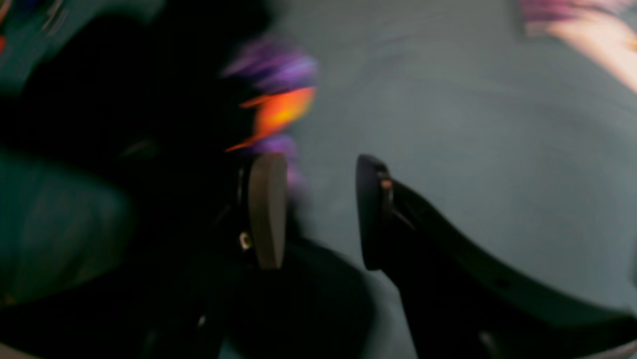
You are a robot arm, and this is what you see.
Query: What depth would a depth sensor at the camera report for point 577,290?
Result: That's 21.2 cm.
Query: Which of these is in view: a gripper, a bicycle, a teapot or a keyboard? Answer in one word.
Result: Gripper
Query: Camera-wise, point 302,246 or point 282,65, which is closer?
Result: Point 302,246, I think.
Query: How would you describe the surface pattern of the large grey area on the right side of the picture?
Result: Mostly plain, with faint blurry patches
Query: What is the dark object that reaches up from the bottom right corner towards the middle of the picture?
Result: It is one of the black fingers of the gripper.
